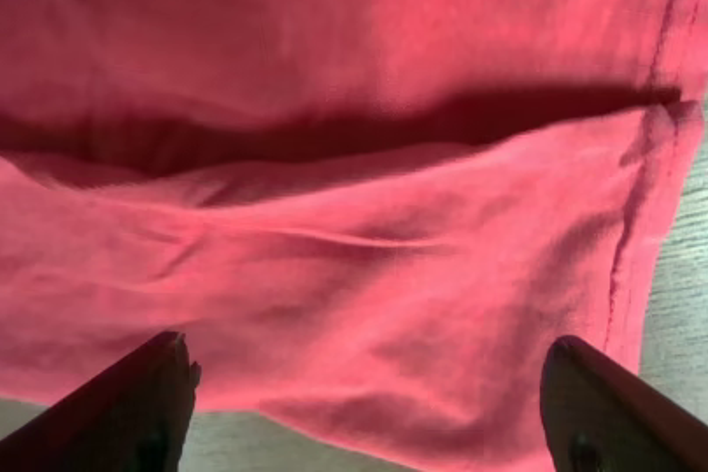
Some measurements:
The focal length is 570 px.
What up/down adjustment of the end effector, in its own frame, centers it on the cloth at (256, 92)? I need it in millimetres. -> up 20 millimeters
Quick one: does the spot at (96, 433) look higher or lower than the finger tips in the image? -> lower
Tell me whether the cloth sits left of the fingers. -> yes
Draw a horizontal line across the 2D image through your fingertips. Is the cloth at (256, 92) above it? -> yes
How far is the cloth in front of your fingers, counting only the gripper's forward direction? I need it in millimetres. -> 81 millimeters
